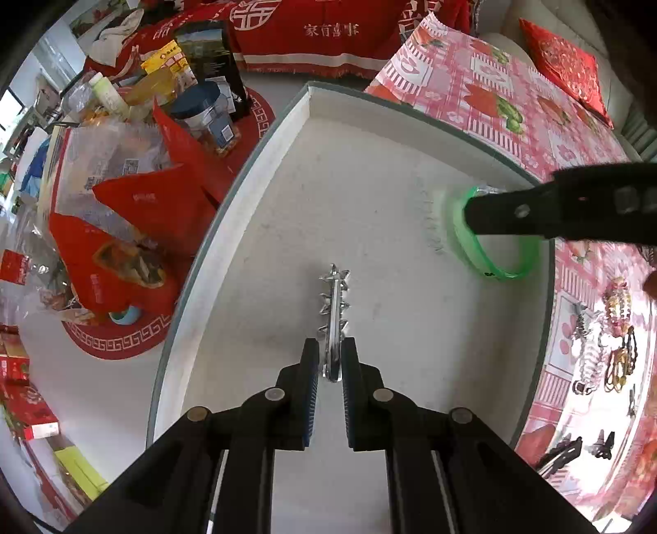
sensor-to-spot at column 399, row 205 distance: 16.1 cm
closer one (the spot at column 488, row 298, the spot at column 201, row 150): The spot at column 488, row 298
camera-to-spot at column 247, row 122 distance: 45.2 cm
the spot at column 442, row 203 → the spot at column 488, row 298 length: 7.4 cm
